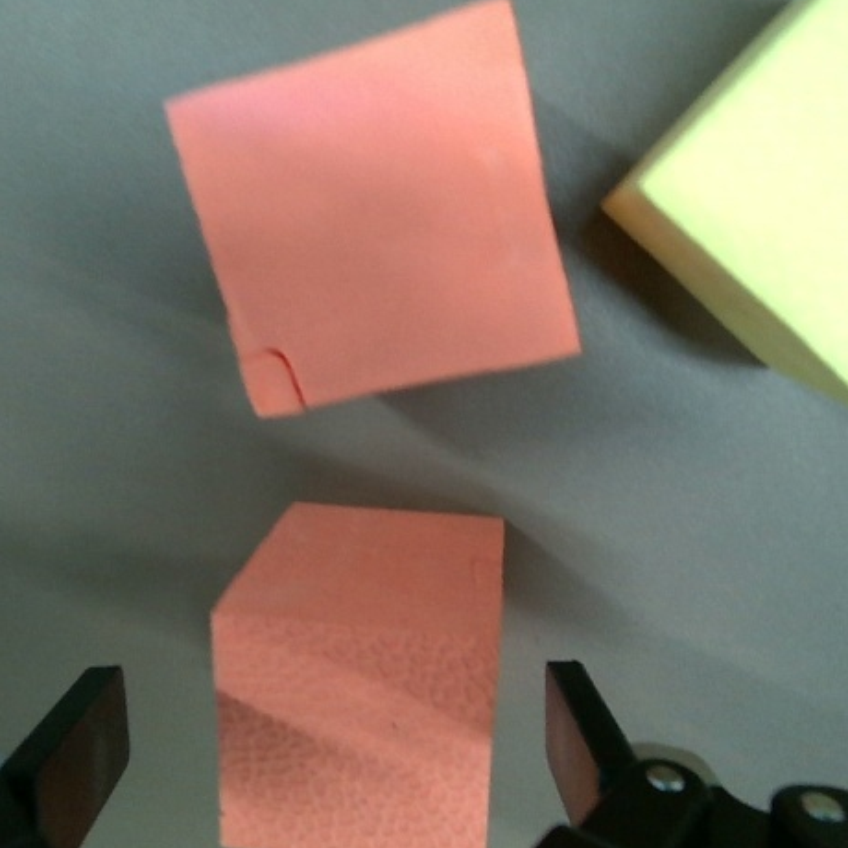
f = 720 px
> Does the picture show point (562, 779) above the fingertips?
No.
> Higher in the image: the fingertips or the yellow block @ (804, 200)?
The yellow block @ (804, 200).
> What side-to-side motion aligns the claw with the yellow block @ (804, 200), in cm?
Right 7 cm.
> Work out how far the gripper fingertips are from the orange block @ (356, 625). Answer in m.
0.04 m.
